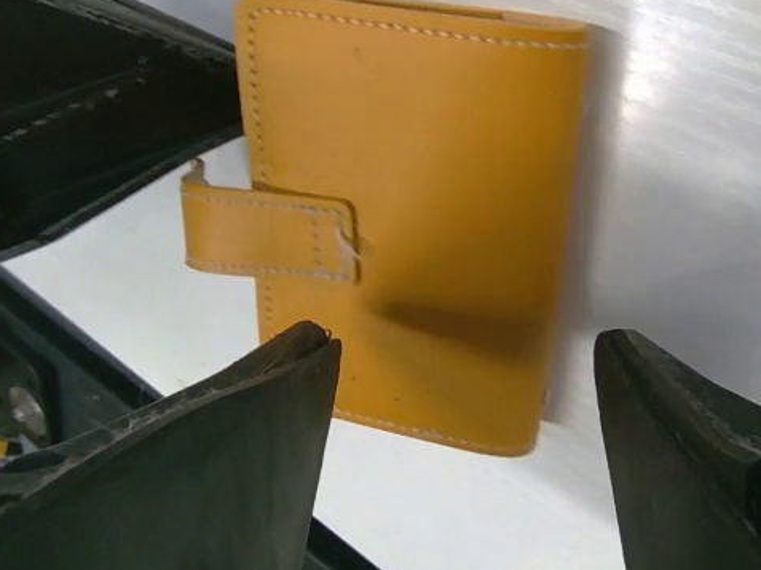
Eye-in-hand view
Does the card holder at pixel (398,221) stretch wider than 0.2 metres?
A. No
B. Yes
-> A.
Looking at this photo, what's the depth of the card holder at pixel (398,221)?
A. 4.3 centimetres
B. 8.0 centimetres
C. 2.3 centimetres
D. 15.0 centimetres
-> D.
